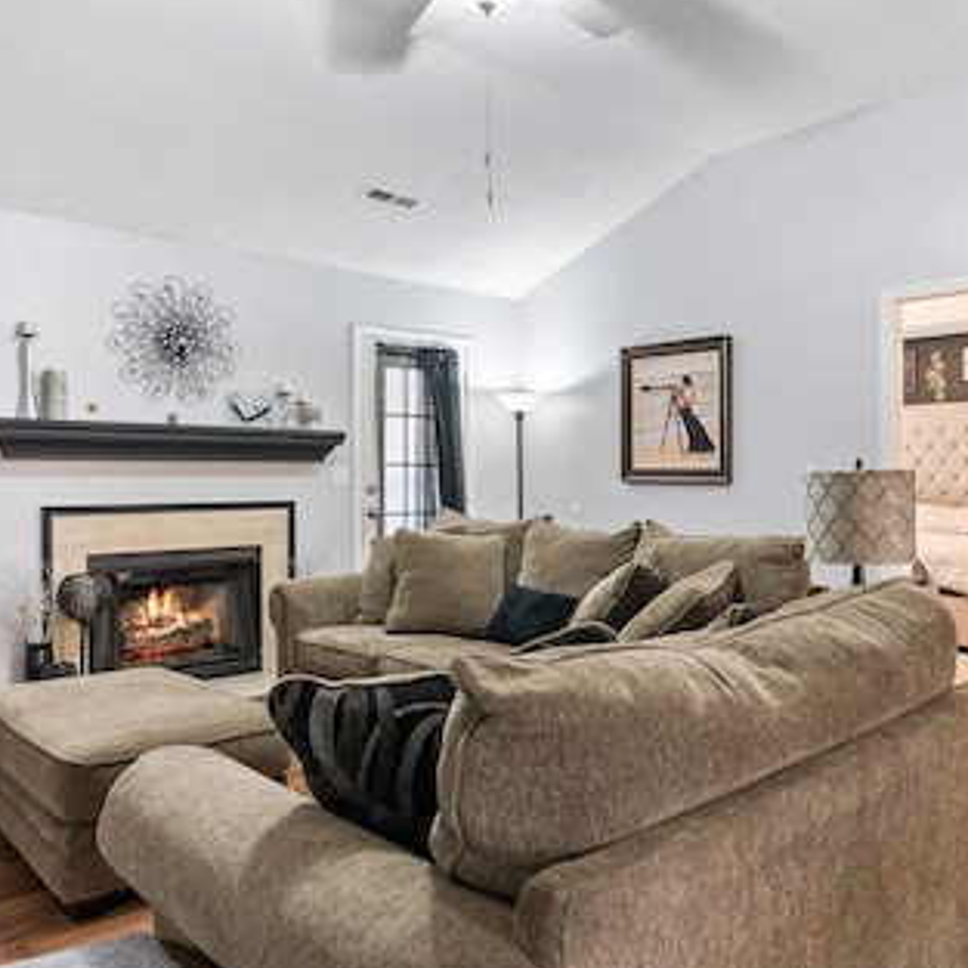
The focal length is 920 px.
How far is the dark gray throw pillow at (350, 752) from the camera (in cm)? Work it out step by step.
Edge pixels: (266, 697), (455, 697)
Real span ≈ 24.2 cm
Span in the image = 455 − 266 = 189 px
Depth = focal length × real span / span in the image = 920 × 24.2 / 189 = 117.8 cm
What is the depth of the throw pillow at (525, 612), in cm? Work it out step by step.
Edge pixels: (492, 615), (574, 614)
Real span ≈ 32.5 cm
Span in the image = √((574 − 492)² + (615 − 614)²) = 82 px
Depth = focal length × real span / span in the image = 920 × 32.5 / 82 = 364.6 cm
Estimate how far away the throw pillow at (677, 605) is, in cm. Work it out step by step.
Edge pixels: (616, 638), (738, 578)
Real span ≈ 37.7 cm
Span in the image = √((738 − 616)² + (638 − 578)²) = 136 px
Depth = focal length × real span / span in the image = 920 × 37.7 / 136 = 255.0 cm
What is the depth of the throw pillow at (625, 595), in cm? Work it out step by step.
Edge pixels: (573, 625), (645, 561)
Real span ≈ 32.0 cm
Span in the image = √((645 − 573)² + (625 − 561)²) = 96 px
Depth = focal length × real span / span in the image = 920 × 32.0 / 96 = 306.7 cm
